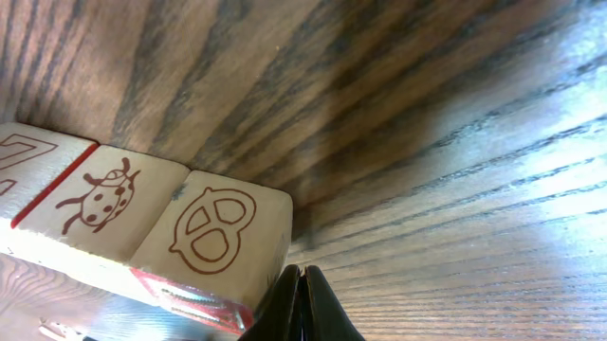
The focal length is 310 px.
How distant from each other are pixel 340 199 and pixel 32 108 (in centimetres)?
9.0

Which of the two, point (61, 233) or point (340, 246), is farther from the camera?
point (340, 246)

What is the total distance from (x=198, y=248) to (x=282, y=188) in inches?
0.99

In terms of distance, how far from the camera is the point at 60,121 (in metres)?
0.09

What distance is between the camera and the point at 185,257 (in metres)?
0.07

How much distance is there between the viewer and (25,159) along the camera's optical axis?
82 millimetres

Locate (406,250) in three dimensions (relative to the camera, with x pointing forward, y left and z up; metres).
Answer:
(0.086, -0.030, -0.023)

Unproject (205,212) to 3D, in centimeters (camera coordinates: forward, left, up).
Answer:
(7.6, 2.4, -1.1)

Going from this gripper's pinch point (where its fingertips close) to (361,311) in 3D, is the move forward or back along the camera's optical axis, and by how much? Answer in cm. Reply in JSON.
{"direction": "forward", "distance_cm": 3.2}

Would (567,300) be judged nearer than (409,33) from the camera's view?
No

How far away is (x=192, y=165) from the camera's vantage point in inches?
3.35

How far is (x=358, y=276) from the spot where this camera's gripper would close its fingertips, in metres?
0.02

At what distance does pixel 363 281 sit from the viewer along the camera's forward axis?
10.7cm

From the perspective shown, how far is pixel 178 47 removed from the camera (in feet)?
0.19

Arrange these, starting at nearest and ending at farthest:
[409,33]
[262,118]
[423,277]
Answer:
[409,33] < [262,118] < [423,277]

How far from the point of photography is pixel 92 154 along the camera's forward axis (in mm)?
85

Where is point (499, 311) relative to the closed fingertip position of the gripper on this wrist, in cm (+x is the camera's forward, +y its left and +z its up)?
(0.2, -6.3, -1.0)

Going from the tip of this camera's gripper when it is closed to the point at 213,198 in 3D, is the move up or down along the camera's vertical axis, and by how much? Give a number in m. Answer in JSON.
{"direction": "up", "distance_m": 0.027}

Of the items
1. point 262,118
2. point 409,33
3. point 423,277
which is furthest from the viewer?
point 423,277

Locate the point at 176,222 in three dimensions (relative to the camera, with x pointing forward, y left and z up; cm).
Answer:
(7.4, 3.0, -1.3)

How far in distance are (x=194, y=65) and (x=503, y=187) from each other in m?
0.07

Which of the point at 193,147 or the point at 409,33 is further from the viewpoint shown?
the point at 193,147

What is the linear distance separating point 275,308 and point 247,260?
0.48 inches

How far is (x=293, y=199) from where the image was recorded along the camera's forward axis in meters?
0.08

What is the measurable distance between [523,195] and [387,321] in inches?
3.48

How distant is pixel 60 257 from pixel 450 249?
0.326ft

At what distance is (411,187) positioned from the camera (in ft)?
0.22
